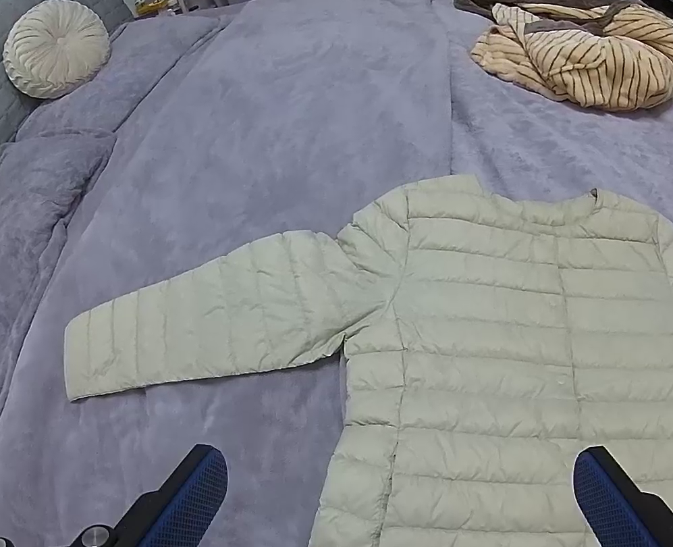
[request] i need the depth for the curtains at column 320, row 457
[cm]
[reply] Curtains not visible
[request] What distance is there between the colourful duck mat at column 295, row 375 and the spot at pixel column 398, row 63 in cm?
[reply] Not in the image
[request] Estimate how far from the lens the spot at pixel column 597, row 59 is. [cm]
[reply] About 55.3 cm
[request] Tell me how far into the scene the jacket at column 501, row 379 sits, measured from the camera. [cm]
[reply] About 35.4 cm
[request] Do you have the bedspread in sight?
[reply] Yes
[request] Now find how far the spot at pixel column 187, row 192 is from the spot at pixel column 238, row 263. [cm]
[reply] About 22.7 cm
